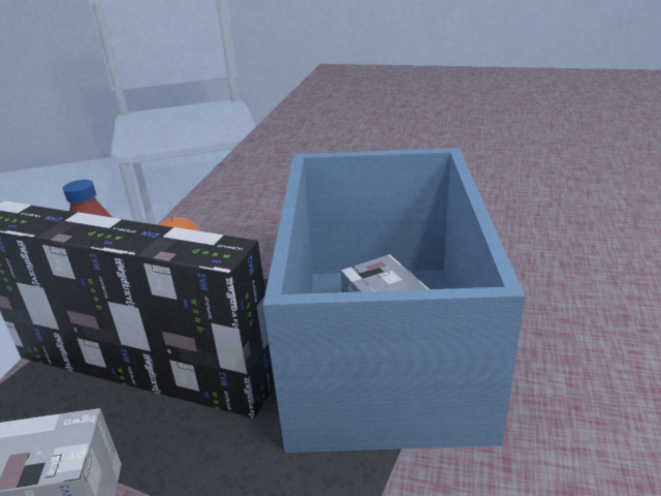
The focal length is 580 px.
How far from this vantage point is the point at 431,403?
495 mm

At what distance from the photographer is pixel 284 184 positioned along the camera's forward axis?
1.03 meters

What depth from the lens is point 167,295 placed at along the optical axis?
20.44 inches

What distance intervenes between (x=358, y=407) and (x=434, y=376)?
0.238 ft

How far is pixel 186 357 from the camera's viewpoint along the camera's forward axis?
556 millimetres

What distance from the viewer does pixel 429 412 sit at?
50.1 cm

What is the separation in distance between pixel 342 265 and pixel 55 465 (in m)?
0.42

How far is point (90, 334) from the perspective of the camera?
1.947 ft

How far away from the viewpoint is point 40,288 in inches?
22.98

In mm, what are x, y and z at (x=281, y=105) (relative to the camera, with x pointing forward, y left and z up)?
(1416, 119, 348)

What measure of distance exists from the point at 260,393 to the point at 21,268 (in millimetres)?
265

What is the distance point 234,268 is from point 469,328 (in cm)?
19.9

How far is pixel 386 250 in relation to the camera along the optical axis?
29.60 inches

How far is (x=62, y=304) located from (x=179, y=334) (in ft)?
0.44

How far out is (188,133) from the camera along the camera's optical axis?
1811 millimetres

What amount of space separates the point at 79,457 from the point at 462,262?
0.41 metres

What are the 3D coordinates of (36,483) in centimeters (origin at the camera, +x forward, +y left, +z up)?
(43.3, 21.6, -17.3)

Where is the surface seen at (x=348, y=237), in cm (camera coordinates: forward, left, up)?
(74.3, -2.4, 1.4)
